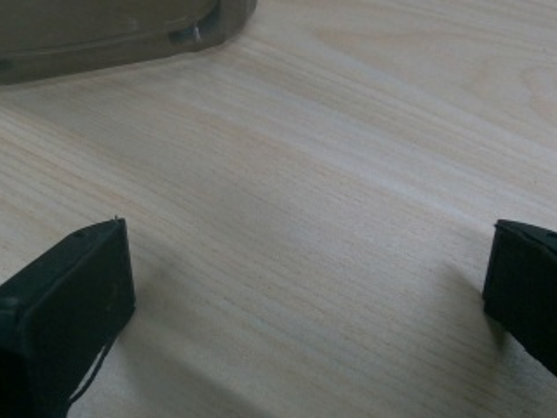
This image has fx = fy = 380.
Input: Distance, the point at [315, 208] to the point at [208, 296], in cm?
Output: 3.9 centimeters
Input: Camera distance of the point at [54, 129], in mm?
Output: 121 millimeters
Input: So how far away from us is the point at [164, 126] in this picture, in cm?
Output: 12.2 centimeters
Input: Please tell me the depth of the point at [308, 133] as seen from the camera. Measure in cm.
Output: 12.2 centimeters
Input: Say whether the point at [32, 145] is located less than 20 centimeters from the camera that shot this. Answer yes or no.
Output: yes
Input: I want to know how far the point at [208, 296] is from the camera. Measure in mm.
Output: 97 millimeters
